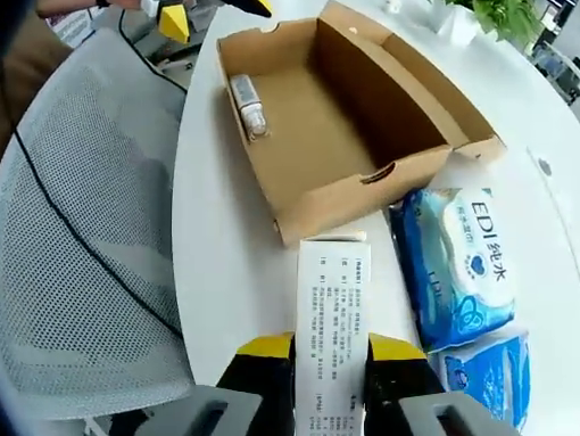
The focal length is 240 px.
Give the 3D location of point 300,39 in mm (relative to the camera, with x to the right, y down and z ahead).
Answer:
(4, -271, 293)

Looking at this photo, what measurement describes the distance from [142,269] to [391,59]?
0.464 metres

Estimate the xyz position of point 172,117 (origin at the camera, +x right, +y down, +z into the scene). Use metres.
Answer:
(-0.185, -0.150, 0.314)

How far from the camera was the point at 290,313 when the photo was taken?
203 millimetres

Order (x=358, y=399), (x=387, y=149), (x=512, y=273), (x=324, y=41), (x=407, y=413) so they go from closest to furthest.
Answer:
1. (x=407, y=413)
2. (x=358, y=399)
3. (x=512, y=273)
4. (x=387, y=149)
5. (x=324, y=41)

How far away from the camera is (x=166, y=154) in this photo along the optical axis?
0.296 meters

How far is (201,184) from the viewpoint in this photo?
0.262 meters

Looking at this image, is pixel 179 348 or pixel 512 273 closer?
pixel 512 273

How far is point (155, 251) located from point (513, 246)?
0.428m

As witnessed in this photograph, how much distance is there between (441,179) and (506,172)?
0.136 meters

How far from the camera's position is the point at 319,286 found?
0.086 m

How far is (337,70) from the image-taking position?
280mm

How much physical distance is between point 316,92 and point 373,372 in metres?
0.332

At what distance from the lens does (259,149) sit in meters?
0.270

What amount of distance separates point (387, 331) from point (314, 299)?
0.484 ft

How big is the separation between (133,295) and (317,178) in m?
0.225

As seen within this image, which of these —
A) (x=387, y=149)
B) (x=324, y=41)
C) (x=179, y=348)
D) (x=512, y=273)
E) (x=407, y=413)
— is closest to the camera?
(x=407, y=413)

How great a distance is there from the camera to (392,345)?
3.15 inches

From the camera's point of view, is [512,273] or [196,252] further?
[196,252]

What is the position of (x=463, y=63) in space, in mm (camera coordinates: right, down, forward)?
(380, -371, 362)

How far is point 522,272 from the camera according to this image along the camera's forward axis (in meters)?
0.185

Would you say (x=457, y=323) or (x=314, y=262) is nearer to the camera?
(x=314, y=262)

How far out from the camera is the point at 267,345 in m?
0.087
